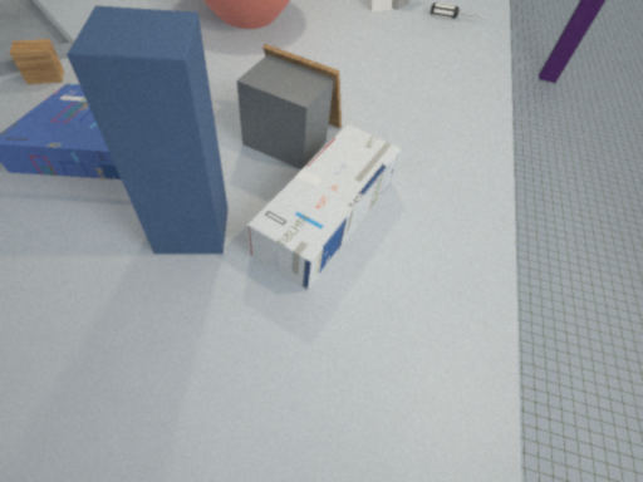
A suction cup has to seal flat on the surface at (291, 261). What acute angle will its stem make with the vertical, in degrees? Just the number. 90
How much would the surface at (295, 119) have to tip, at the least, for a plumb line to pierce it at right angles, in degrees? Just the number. 90
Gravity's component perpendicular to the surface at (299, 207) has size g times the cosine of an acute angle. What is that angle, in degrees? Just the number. 0
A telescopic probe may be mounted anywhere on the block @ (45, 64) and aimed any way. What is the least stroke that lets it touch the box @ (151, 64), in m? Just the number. 0.27
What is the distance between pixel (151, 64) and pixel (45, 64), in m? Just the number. 0.38
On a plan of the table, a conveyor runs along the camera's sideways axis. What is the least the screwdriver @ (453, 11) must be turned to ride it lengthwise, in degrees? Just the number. 9
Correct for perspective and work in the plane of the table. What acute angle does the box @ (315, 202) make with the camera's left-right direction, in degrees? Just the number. 58
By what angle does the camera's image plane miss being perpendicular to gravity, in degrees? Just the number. 36
